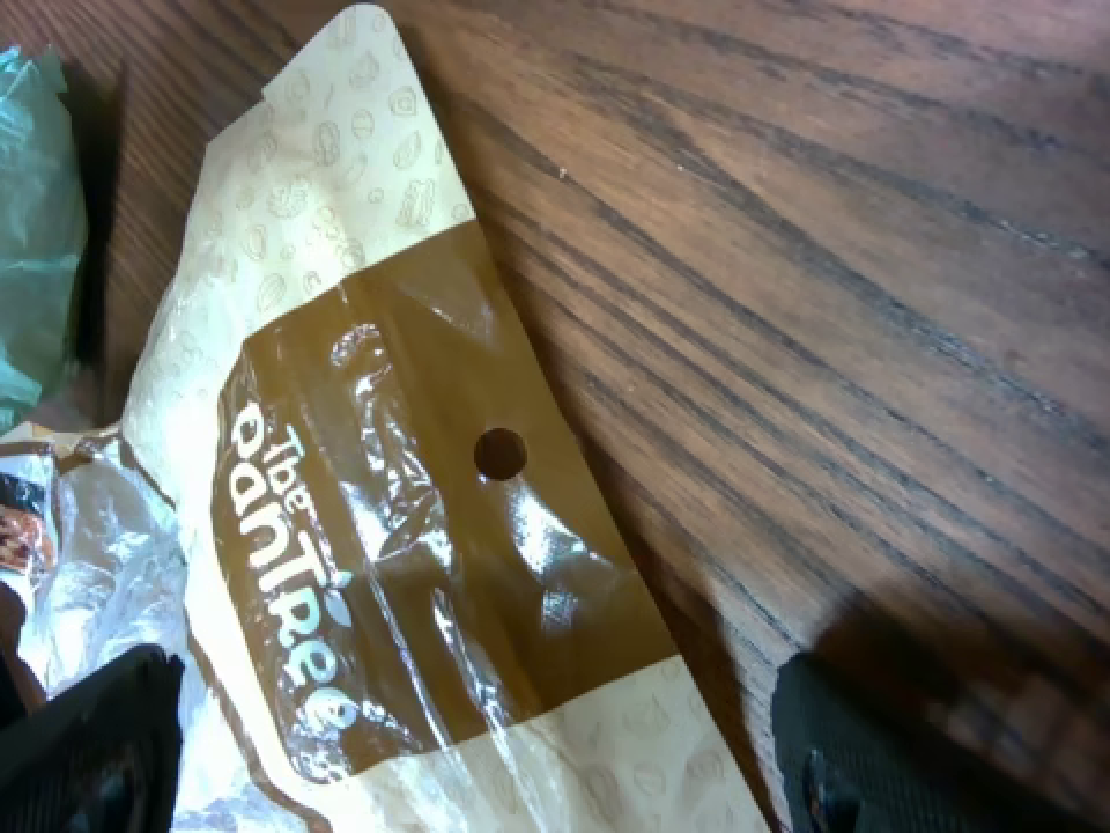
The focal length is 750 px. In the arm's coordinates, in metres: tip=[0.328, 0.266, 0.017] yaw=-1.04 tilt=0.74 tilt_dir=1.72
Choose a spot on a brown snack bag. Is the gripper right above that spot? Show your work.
Brown snack bag: pixel (428, 632)
Going straight down, the gripper lands at: (566, 645)
Gap right in the picture ≈ -0.019 m
Gap up in the picture ≈ -0.001 m
Picture right, in the arm's axes = (cos(yaw), sin(yaw)) = (cos(-1.04), sin(-1.04)) = (0.506, -0.862)
Picture up, in the arm's axes = (-sin(yaw), cos(yaw)) = (0.862, 0.506)
Move = gap right × picture right + gap up × picture up = -0.019 × (0.506, -0.862) + (-0.001) × (0.862, 0.506) = (-0.010, 0.016) m
Target = tip + move = (0.328, 0.266) + (-0.010, 0.016) = (0.318, 0.282) m
Length of the move = √((-0.010)² + 0.016²) = 0.019 m
Lined up (within 0.02 m)? 0.019 < 0.02, so yes
